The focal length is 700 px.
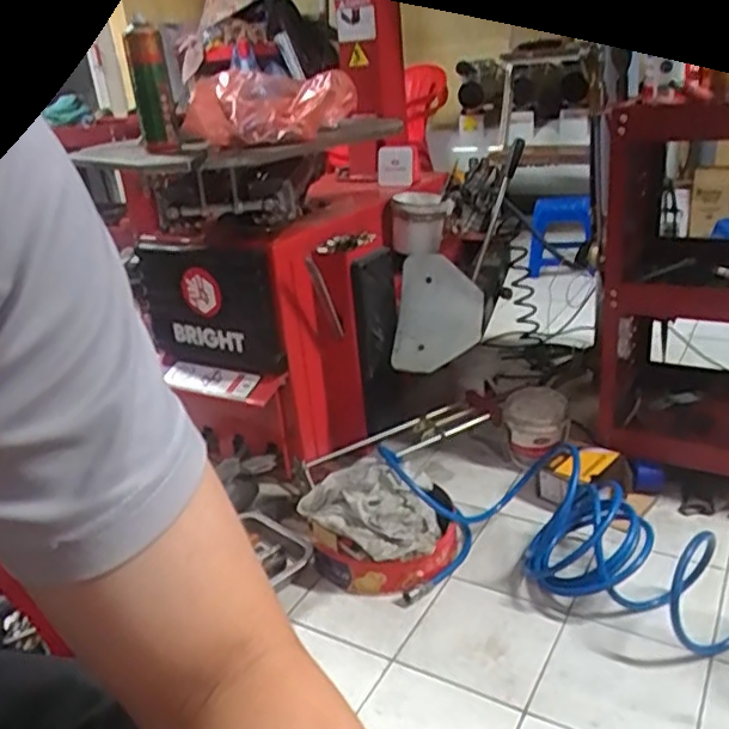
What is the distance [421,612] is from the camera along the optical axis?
1.10 m

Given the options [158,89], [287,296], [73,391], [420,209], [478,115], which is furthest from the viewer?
[478,115]

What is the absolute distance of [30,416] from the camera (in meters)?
0.23

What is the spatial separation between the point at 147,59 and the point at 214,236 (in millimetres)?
288

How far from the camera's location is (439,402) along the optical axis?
1498 mm

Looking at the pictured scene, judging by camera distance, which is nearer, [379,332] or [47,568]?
[47,568]

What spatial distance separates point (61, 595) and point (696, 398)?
4.499ft

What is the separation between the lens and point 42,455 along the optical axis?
24.1 cm

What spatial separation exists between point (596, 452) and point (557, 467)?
8.2 centimetres

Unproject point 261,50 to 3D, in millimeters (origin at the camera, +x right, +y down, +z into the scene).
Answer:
(-377, -1143, 2564)

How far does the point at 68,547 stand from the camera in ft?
0.81

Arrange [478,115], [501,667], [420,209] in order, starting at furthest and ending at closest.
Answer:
[478,115] > [420,209] > [501,667]

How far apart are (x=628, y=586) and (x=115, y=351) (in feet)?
3.45

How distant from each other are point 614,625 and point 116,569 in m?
0.95

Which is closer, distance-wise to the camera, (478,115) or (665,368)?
(665,368)

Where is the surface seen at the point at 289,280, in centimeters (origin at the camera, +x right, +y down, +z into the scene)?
(-13.2, -14.9, 124.2)

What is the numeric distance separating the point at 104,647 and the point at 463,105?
2.61 metres

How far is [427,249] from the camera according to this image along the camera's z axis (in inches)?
54.00

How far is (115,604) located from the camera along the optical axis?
0.847ft

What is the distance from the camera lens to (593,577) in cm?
103.3

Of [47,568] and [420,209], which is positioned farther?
[420,209]

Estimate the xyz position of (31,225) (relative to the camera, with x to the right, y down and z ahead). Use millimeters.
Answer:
(-103, -43, 219)

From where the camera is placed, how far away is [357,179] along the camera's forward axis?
5.208 ft
